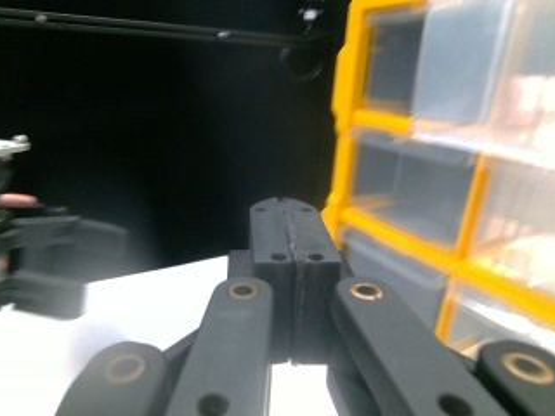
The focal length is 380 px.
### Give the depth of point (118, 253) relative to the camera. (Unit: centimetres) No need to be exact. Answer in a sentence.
From the lens, point (118, 253) is about 30 cm away.

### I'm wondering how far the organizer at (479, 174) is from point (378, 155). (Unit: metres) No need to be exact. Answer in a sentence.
The actual distance between point (378, 155) and the organizer at (479, 174) is close to 0.09 m.

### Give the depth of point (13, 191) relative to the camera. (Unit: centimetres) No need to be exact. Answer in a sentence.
Point (13, 191) is at a depth of 100 cm.

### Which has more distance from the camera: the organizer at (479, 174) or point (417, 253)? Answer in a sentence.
Of point (417, 253) and the organizer at (479, 174), the one farther from the camera is point (417, 253).

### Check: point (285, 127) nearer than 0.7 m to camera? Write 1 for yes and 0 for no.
0

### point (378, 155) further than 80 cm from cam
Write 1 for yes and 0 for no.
0

